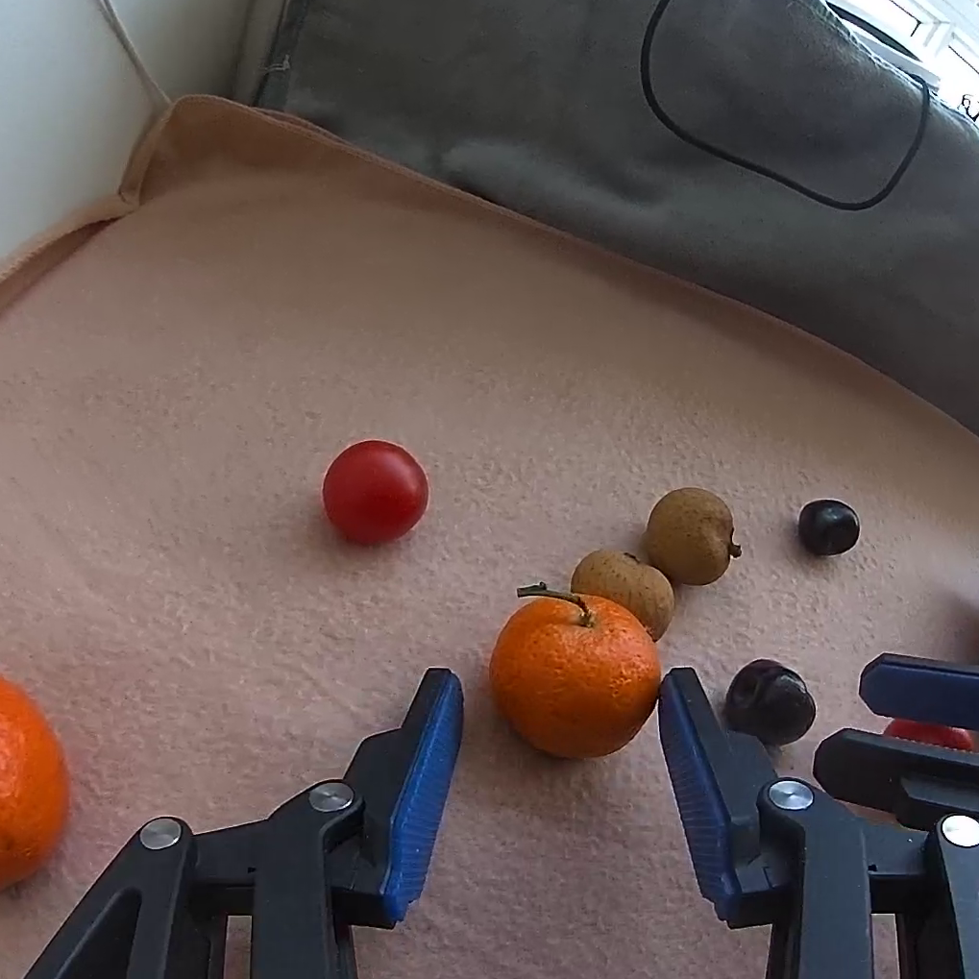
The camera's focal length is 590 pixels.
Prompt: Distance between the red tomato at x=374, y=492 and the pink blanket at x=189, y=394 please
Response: 74 millimetres

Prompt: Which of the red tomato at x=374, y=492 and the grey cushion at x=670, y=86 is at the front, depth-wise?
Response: the red tomato

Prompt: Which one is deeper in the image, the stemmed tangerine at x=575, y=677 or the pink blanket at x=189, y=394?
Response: the pink blanket

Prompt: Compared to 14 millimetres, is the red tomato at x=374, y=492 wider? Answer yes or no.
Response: yes

